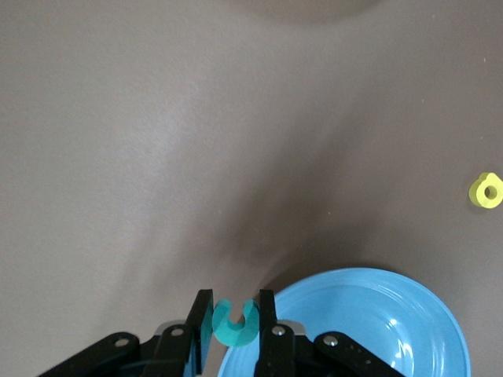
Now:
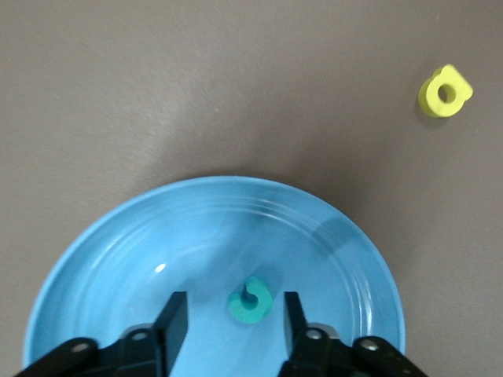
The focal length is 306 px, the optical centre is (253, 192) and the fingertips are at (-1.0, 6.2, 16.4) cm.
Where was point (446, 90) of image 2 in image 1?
[490, 189]
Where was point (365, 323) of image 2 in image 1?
[439, 369]
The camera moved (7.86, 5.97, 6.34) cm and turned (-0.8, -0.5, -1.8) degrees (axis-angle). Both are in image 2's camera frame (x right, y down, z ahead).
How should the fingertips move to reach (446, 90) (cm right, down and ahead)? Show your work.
Match in image 1: (490, 189)
Lens distortion: small
Without the rotation = (490, 189) rotated by (0.8, 0.5, 1.8) degrees = (494, 192)
Shift in y = 192 - 90 = 102 px
Pixels from centre = 192 - 192 = 0 px
Depth = (focal length × move down - pixels from centre × move ahead) / shift = (306 × 5.97 - 0 × 6.34) / 102 = (1826.82 - 0) / 102 = 1826.82 / 102 = 17.9 cm
Right of the camera ≈ 11.4 cm
Down from the camera ≈ -6.1 cm
Offset = (right, down, depth) - fingertips = (11.4, -6.1, 17.9) - (-1.0, 6.2, 16.4) = (12.4, -12.3, 1.5) cm
Would the fingertips close on that exact spot? no
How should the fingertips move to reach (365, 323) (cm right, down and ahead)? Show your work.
Match in image 1: (439, 369)
Lens distortion: small
Without the rotation = (439, 369) rotated by (0.8, 0.5, 1.8) degrees = (436, 370)
Shift in x = 436 - 365 = 71 px
Pixels from centre = 436 - 253 = 183 px
Depth = (focal length × move right - pixels from centre × move ahead) / shift = (306 × 7.86 - 183 × 6.34) / 71 = (2405.16 - 1160.22) / 71 = 1244.94 / 71 = 17.5 cm
Right of the camera ≈ 6.5 cm
Down from the camera ≈ 7.7 cm
Offset = (right, down, depth) - fingertips = (6.5, 7.7, 17.5) - (-1.0, 6.2, 16.4) = (7.5, 1.5, 1.1) cm
Would the fingertips close on that exact spot? no
